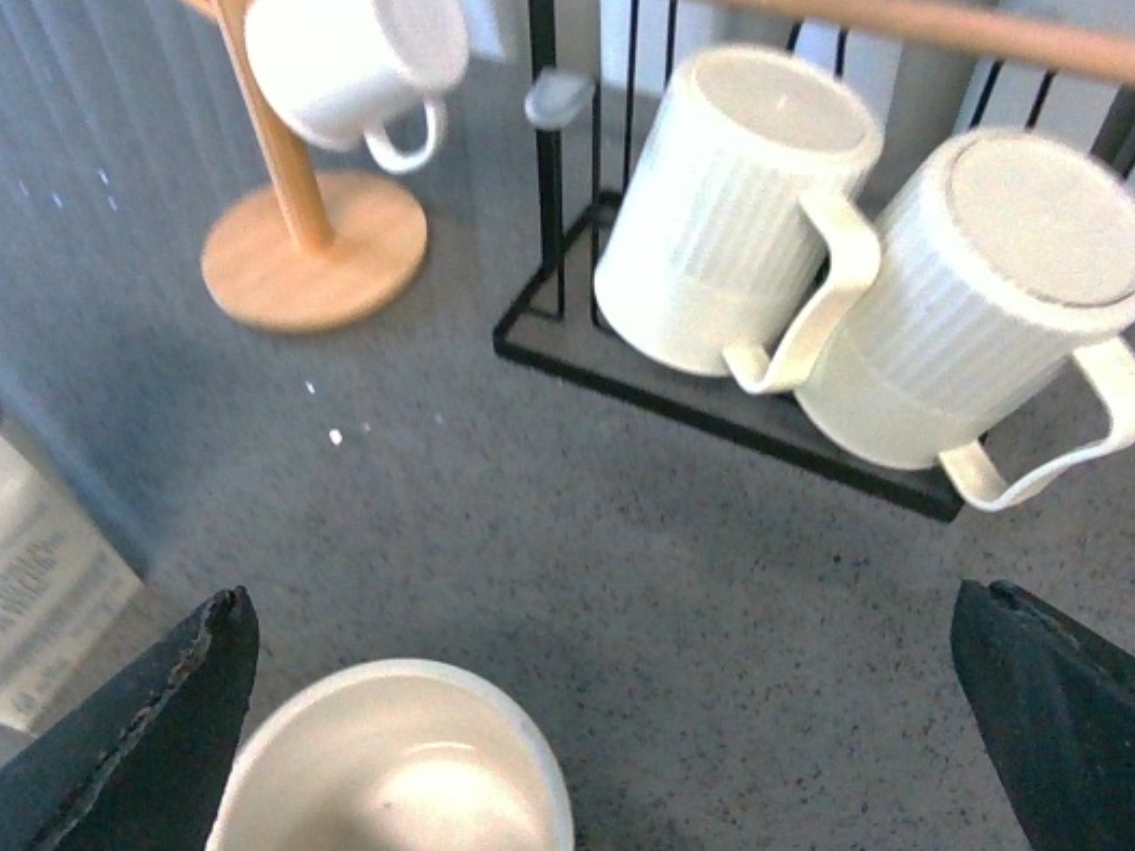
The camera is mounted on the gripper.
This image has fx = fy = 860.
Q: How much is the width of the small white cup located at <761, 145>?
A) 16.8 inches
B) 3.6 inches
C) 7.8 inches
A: B) 3.6 inches
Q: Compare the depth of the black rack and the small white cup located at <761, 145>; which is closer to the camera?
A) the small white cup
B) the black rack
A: A) the small white cup
